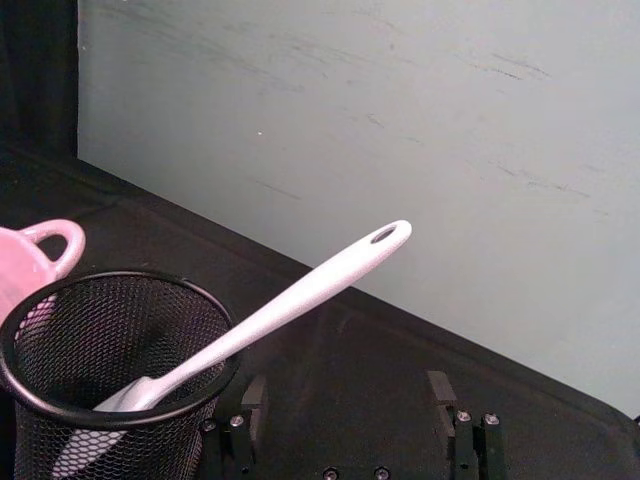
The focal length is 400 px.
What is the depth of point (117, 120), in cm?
80.8
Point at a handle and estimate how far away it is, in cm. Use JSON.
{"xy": [358, 259], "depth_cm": 14.3}
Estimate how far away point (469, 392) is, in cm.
36.4
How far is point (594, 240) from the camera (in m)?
0.616
